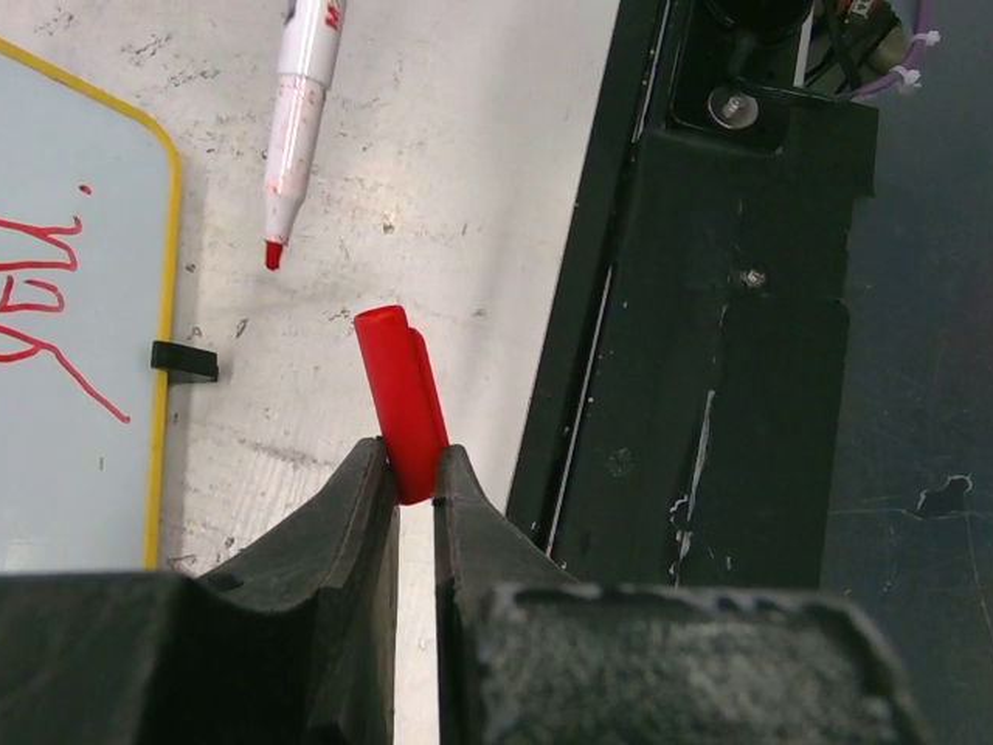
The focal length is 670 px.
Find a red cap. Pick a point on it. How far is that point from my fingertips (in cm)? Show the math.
Where the fingertips would meet: pixel (415, 457), depth ≈ 14.9 cm
Red cap: pixel (394, 353), depth ≈ 13.6 cm
Ahead = object depth − fingertip depth = 13.6 − 14.9 = -1.3 cm
Right of the fingertips ≈ -0.4 cm
Down from the fingertips ≈ -2.3 cm
Distance = √(ahead² + right² + down²) = √((-1.3)² + (-0.4)² + (-2.3)²) = 2.7 cm
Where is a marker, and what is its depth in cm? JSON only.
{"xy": [312, 34], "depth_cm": 11.5}
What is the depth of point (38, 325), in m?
0.277
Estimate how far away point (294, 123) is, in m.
0.117
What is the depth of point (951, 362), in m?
0.366
